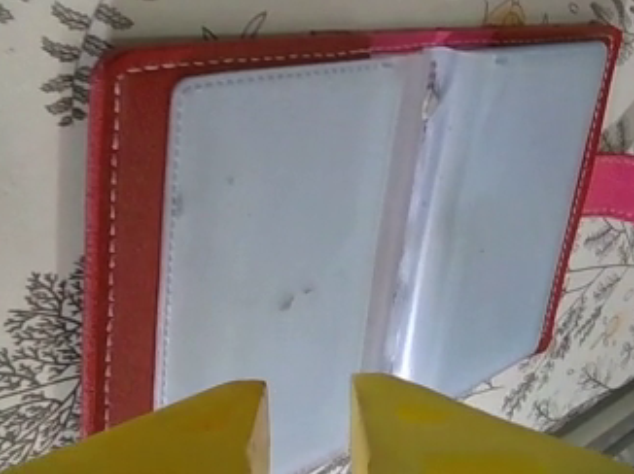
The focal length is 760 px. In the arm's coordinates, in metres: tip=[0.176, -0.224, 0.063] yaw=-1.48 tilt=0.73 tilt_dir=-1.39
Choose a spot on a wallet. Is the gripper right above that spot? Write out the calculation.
Wallet: at (321, 208)
Going straight down, the gripper lands at: (131, 273)
Offset right in the image ~ 0.041 m
Offset up in the image ~ -0.003 m
Image right, in the arm's axes = (cos(yaw), sin(yaw)) = (cos(-1.48), sin(-1.48)) = (0.091, -0.996)
Image up, in the arm's axes = (-sin(yaw), cos(yaw)) = (0.996, 0.091)
Move = offset right * image right + offset up * image up = 0.041 * (0.091, -0.996) + (-0.003) * (0.996, 0.091) = (0.001, -0.041) m
Target = tip + move = (0.176, -0.224) + (0.001, -0.041) = (0.177, -0.265) m
Distance to move = sqrt(0.001**2 + (-0.041)**2) = 0.041 m
Lined up (within 0.02 m)? 0.041 >= 0.02, so no
